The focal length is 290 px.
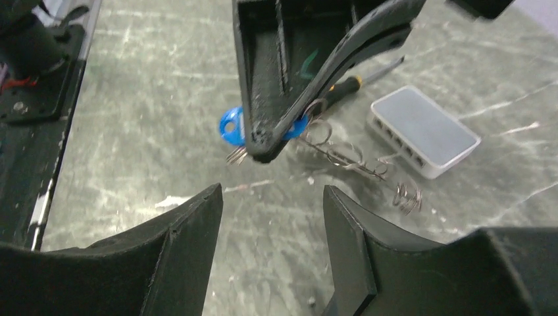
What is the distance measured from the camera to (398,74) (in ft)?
1.277

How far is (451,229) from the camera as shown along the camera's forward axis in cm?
26.4

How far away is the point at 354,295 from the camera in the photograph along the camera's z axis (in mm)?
87

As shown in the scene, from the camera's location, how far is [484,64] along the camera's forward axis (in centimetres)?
40.3

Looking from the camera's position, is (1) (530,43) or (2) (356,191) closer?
(2) (356,191)

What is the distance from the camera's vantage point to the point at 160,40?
17.05 inches

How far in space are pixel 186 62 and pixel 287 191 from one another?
0.812 ft

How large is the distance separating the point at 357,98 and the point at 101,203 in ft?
1.013

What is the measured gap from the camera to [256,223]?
10.50 inches

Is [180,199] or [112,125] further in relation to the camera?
[112,125]

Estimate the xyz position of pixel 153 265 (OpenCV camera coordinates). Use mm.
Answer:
(-33, 27, 71)

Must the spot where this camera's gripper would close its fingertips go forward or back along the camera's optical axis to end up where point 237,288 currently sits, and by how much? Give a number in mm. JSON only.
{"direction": "forward", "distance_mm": 86}

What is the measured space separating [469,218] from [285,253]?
18.0cm

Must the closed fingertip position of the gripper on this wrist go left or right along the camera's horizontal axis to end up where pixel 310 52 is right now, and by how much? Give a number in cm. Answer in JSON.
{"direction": "right", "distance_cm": 2.0}

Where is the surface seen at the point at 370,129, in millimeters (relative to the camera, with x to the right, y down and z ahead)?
(100, -32, 333)

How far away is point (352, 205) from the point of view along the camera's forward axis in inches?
4.31

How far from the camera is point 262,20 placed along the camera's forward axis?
0.153 meters

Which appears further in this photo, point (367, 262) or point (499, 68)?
point (499, 68)

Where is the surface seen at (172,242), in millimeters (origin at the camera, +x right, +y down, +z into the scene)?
(-33, 25, 83)

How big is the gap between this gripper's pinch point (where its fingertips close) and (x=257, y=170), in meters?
0.153

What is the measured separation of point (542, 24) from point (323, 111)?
1.399 ft

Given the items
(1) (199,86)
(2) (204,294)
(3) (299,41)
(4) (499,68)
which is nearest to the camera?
(2) (204,294)

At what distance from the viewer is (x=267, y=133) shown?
0.488 ft

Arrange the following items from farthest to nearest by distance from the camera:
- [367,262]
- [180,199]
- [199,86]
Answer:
[199,86], [180,199], [367,262]

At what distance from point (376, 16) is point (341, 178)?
18.0 cm

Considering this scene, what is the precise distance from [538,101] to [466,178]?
177 mm

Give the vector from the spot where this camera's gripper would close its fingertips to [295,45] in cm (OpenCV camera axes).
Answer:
(1.2, -7.9, 0.6)
